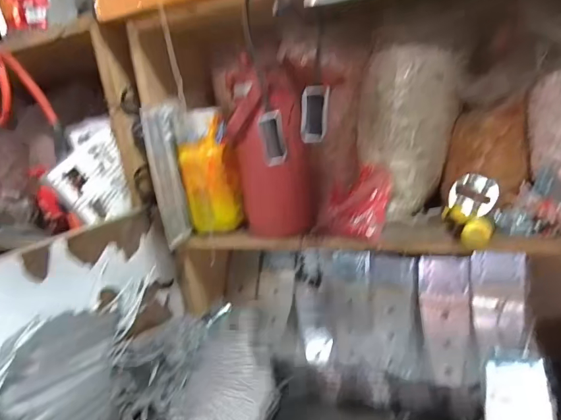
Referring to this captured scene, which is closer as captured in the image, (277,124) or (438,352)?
(277,124)

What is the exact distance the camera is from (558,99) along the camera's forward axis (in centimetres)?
44.7

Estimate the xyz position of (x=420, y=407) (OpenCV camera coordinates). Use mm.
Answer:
(208, 293, 613)

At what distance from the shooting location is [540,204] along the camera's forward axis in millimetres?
453

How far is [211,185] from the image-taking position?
1.863ft

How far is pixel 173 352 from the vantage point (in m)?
0.566

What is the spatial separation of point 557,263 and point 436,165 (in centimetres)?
27.3

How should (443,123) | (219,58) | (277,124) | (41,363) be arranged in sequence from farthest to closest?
(219,58)
(443,123)
(277,124)
(41,363)

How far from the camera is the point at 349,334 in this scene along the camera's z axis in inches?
22.79

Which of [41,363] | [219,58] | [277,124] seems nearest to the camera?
[41,363]

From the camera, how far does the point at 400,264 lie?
0.540 metres

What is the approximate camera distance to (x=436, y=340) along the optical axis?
52.5 cm

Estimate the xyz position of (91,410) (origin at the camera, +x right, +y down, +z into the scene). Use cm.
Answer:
(-18.9, 20.1, 42.2)

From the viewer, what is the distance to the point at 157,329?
559 mm

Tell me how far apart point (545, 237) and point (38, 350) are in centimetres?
49.9

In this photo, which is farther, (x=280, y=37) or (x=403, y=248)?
(x=280, y=37)

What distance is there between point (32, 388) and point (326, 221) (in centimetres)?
34.6

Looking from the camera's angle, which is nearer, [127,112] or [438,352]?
[438,352]

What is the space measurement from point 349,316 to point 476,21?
0.432 m

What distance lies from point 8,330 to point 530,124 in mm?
609

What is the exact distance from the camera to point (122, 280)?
54.7 cm

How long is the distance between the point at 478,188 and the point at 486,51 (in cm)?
19.9

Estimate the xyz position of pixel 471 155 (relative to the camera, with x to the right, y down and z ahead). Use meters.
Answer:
(0.235, -0.068, 0.513)
